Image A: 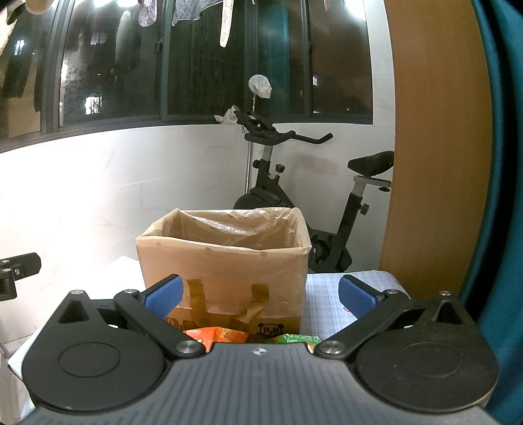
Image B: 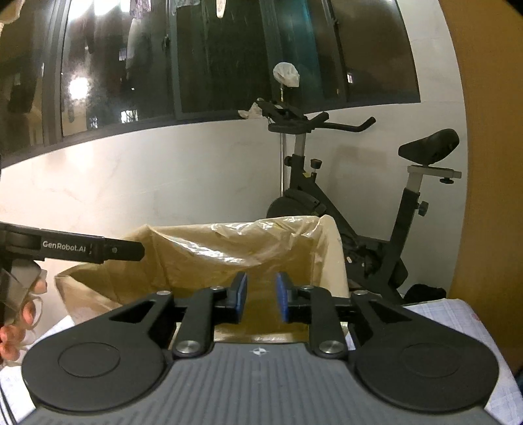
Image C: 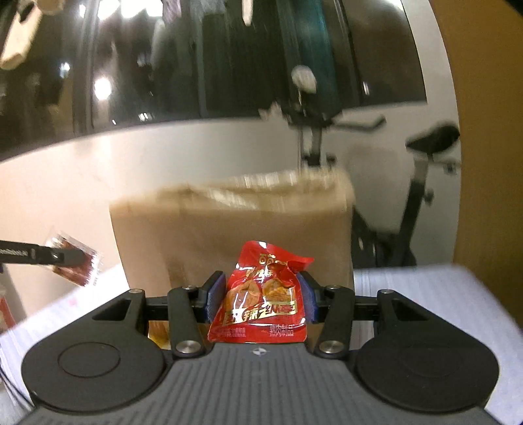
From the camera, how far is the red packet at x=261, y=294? 4.8 inches.
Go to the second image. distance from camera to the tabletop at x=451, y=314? 13.7 inches.
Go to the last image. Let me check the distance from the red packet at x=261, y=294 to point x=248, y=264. 0.9 inches.
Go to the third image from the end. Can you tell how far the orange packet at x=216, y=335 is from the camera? 14.9 inches.
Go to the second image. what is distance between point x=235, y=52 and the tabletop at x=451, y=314 74.1 inches.
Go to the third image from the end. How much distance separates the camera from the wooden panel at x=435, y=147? 22.2 inches.
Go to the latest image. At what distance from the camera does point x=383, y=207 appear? 50.1 inches.
